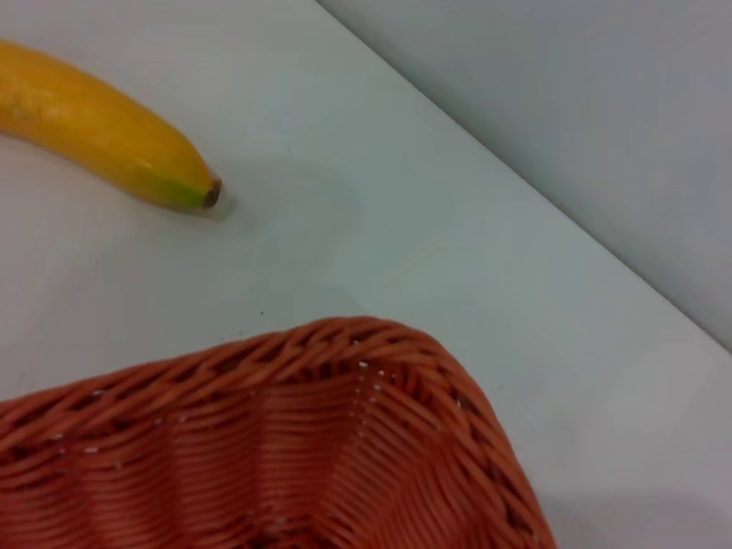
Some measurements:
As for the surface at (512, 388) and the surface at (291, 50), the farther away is the surface at (291, 50).
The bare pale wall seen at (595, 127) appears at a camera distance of 32.3 centimetres.
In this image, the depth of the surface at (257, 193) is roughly 32.4 centimetres.
